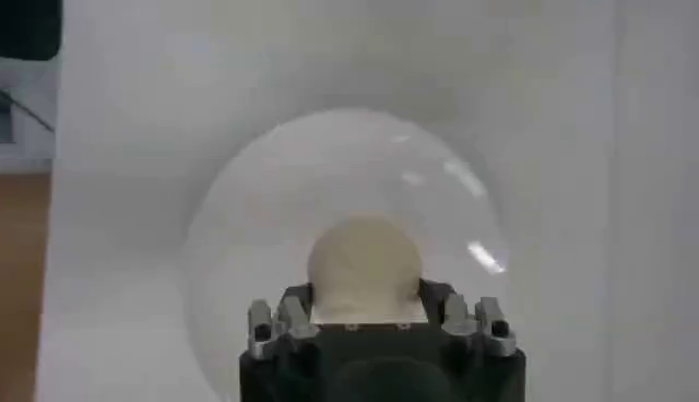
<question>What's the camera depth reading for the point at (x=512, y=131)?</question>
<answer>0.396 m.</answer>
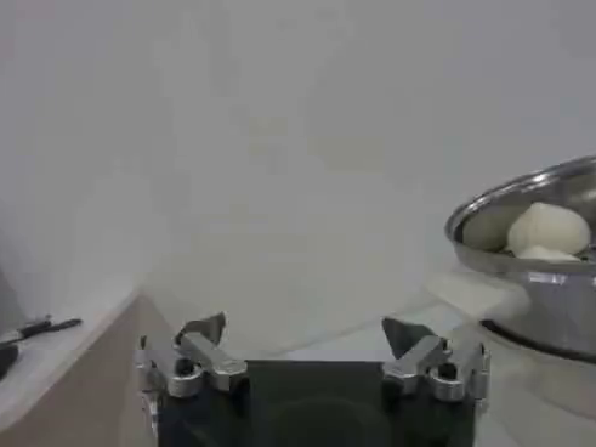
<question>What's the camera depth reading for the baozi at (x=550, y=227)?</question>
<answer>0.418 m.</answer>
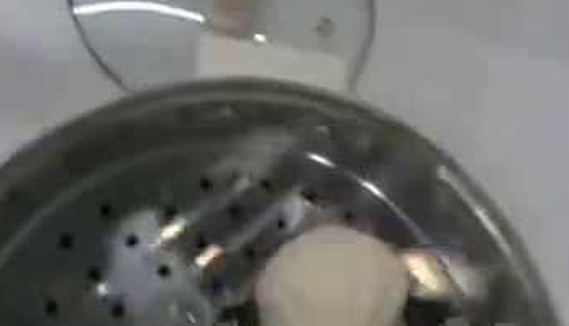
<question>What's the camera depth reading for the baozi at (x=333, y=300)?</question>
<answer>0.185 m.</answer>
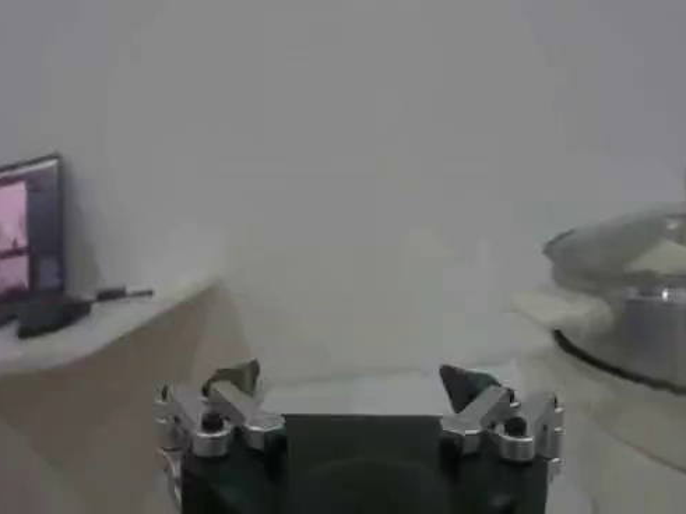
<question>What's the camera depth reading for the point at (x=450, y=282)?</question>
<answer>0.718 m.</answer>
